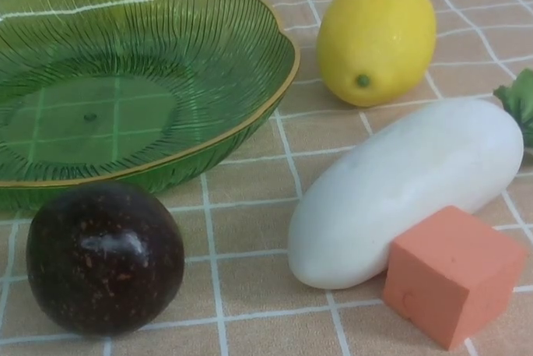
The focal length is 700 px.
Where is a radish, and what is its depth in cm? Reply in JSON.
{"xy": [441, 159], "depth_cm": 28.0}
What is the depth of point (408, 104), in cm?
41.5
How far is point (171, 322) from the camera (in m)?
0.302
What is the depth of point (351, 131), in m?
0.398
